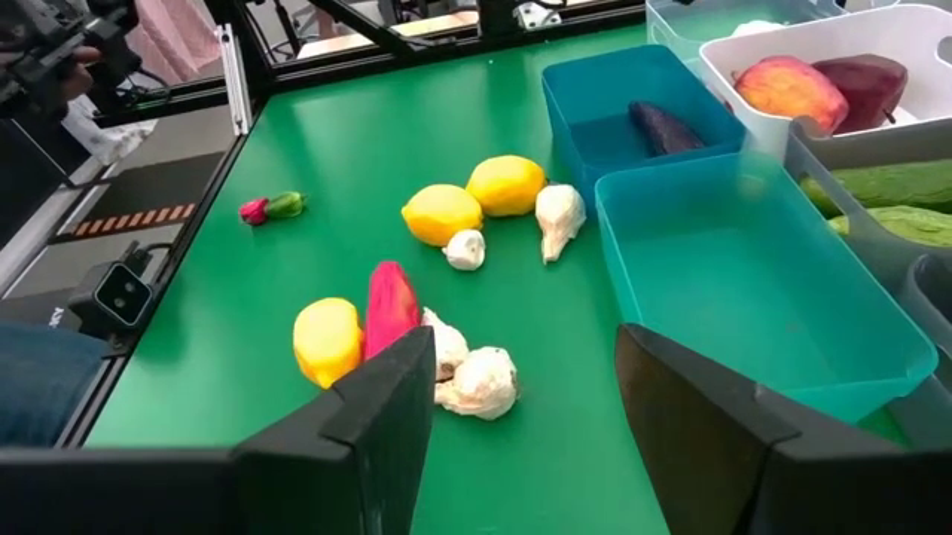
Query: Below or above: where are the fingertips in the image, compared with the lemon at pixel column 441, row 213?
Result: below
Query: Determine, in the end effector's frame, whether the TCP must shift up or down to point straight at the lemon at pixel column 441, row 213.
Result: down
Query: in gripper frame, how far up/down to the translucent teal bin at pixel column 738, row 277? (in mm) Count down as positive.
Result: 72
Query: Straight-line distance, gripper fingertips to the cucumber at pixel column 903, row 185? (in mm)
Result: 371
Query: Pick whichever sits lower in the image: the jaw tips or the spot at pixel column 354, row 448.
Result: the spot at pixel column 354, row 448
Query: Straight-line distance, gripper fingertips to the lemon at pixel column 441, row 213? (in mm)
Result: 300
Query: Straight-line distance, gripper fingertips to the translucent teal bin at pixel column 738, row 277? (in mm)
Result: 298
